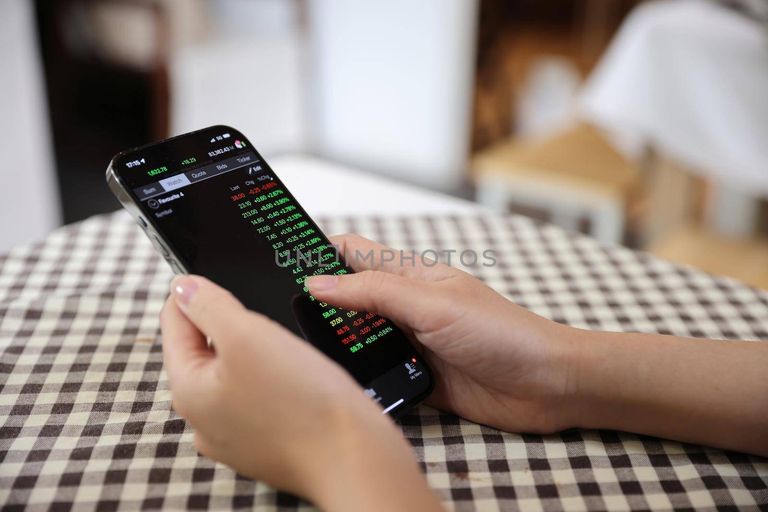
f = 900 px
How far away does the smartphone sit from the point where this was shot? around 352 mm
Roughly how long would you say the smartphone is? around 148 mm
